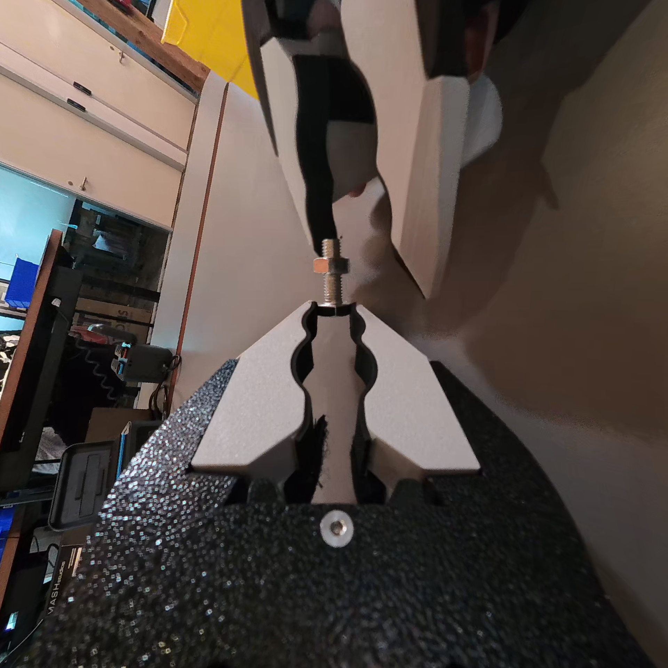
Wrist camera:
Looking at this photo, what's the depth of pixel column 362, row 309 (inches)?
About 4.9 inches from the camera.
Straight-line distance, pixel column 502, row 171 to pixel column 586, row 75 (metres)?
Close to 0.037 metres.
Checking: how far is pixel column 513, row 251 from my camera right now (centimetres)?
Maybe 10.7 centimetres.
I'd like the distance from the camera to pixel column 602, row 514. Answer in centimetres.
7.8 centimetres.
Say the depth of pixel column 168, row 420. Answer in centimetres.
Approximately 7.4 centimetres.
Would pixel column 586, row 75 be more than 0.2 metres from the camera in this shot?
No.
